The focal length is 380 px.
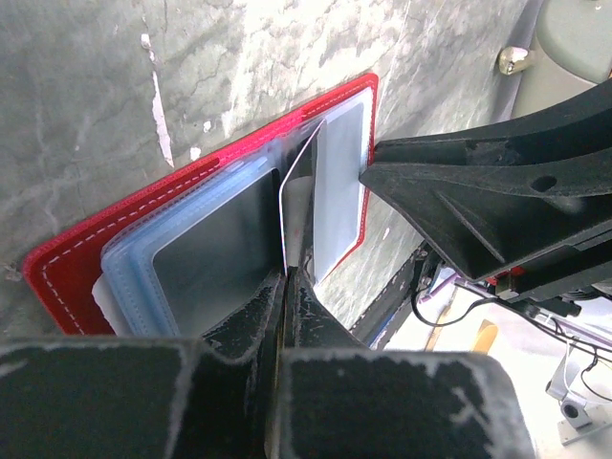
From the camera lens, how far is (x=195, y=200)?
106 mm

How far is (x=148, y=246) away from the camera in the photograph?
0.312ft

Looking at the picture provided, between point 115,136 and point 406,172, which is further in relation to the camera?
point 406,172

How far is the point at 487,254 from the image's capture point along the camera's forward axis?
7.32 inches

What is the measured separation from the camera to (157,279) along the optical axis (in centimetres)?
10.0

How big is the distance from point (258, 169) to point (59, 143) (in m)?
0.06

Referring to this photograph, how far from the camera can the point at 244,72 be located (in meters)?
0.11

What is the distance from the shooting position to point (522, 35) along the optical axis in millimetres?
434

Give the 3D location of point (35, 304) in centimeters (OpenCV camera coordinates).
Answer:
(-6.4, 1.7, 8.9)

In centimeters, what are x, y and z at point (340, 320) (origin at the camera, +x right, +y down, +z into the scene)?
(2.7, 6.6, 28.0)

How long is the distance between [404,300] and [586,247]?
280mm

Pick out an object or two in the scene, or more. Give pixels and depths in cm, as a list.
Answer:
- card holder (67, 277): 8.8 cm

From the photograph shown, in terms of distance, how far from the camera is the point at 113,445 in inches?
1.14

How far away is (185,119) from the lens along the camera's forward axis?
0.340 feet

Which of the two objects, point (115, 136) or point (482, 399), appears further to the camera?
point (115, 136)

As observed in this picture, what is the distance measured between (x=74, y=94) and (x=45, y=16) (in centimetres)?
1.4

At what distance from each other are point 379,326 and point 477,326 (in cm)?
61.9

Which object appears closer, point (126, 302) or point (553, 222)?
point (126, 302)
